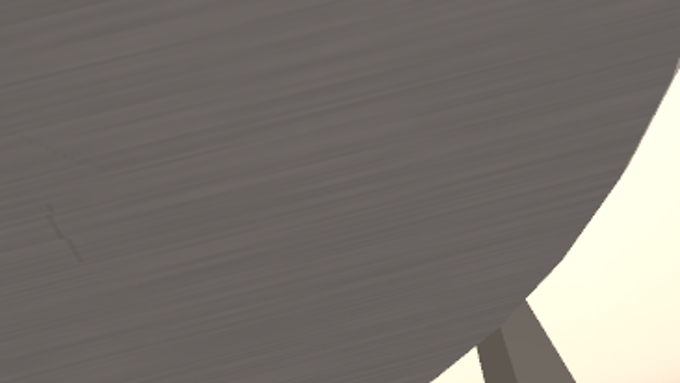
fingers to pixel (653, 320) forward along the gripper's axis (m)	0.034
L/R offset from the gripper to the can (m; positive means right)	-0.002
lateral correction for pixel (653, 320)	right
